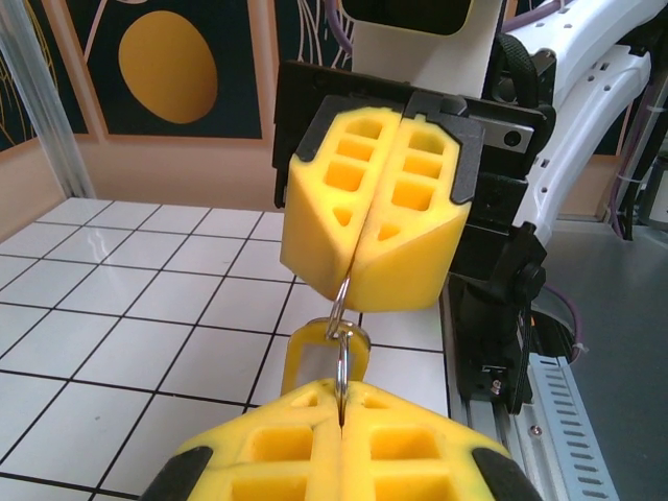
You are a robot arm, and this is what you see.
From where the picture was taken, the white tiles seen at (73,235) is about 68.5 cm away.
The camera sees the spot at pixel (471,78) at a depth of 15.4 cm.
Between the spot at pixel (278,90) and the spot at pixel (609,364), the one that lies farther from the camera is the spot at pixel (609,364).
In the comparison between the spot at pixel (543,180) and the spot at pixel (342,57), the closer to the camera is the spot at pixel (543,180).
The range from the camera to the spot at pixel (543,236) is 39.2 cm.
